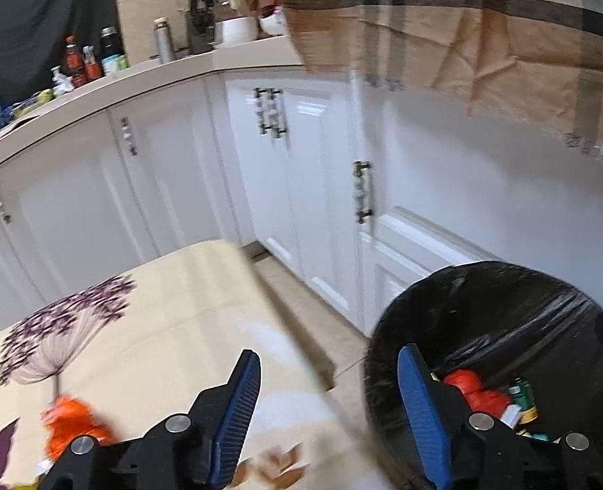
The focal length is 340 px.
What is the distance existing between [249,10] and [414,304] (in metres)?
1.173

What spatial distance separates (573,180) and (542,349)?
187 millimetres

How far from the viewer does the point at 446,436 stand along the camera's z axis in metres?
0.065

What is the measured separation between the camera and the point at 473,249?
434 mm

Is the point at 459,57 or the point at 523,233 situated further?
the point at 523,233

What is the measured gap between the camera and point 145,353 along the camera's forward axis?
208 millimetres

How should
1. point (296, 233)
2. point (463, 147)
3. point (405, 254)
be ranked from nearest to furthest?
point (463, 147), point (405, 254), point (296, 233)

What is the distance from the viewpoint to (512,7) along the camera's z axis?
201 millimetres

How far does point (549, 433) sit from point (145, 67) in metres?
1.640

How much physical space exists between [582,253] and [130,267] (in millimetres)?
1158

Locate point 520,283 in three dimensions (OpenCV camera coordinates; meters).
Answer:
(0.241, 0.039, 0.318)

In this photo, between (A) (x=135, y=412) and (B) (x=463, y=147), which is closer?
(A) (x=135, y=412)

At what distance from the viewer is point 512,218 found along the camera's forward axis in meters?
0.358

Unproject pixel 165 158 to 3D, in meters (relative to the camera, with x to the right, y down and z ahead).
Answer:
(-0.411, -0.264, 0.952)

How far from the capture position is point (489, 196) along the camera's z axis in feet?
1.239

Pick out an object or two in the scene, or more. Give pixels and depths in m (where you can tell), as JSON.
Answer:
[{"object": "table", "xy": [157, 322], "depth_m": 0.231}, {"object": "bin", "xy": [563, 311], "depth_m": 0.280}, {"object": "plaid cloth", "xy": [546, 0]}, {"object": "counter", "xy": [94, 89]}]

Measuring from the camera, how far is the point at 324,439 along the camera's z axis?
0.145 meters

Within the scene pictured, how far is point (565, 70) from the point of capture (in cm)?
19.1
